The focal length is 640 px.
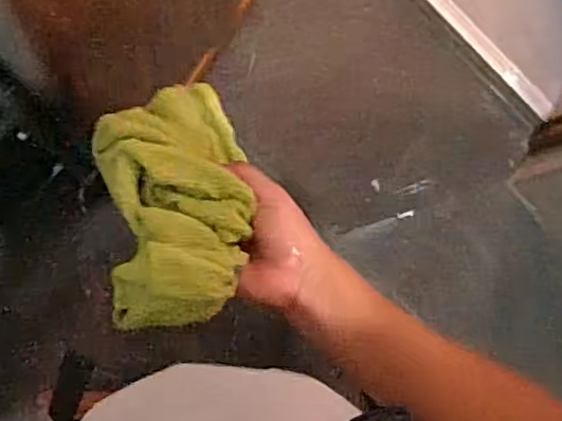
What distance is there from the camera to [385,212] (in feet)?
4.857

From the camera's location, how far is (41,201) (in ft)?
3.283

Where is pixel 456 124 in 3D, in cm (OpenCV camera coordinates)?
(36.8, -18.1, 136.2)

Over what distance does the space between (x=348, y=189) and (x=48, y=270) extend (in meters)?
0.738

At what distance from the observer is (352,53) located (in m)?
1.422

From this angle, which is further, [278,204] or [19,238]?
[19,238]

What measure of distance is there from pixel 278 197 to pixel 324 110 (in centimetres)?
106.6

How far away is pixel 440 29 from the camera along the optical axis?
4.357 ft

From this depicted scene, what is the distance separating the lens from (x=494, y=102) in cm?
132.4

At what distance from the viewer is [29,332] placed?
0.992 metres

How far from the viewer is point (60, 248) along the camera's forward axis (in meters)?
1.019

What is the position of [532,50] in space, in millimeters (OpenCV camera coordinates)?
(551, -351, 1431)

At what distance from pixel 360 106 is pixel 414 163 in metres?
0.176

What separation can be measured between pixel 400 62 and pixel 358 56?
0.309 ft

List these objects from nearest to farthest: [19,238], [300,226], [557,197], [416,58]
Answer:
[300,226] < [19,238] < [557,197] < [416,58]

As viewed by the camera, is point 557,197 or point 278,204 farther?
point 557,197

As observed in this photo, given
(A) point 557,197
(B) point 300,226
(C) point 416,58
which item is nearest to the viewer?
(B) point 300,226

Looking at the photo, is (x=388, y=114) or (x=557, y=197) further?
(x=388, y=114)

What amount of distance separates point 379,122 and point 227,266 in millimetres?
1101

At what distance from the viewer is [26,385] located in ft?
3.251

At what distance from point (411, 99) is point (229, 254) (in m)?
1.079

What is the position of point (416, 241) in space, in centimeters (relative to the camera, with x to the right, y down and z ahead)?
(30.4, 7.0, 145.3)

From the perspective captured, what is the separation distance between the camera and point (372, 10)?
4.492 ft
